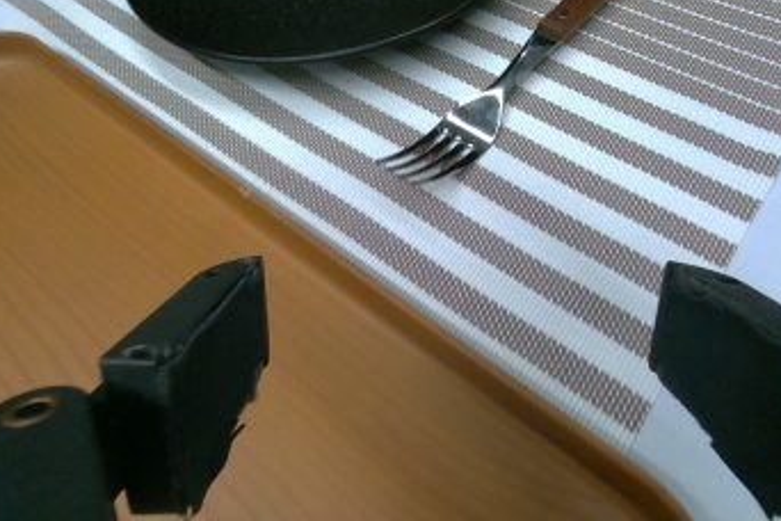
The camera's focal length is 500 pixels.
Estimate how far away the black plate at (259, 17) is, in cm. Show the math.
Real size ~ 14.4 cm
Edge pixels: (140, 17), (455, 17)
Apparent size = 455 - 140 = 315 px
Distance = focal length * real size / apparent size = 500 * 14.4 / 315 = 22.9 cm
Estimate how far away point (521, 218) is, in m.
0.189
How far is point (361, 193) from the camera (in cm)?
19.9
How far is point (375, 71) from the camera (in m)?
0.230
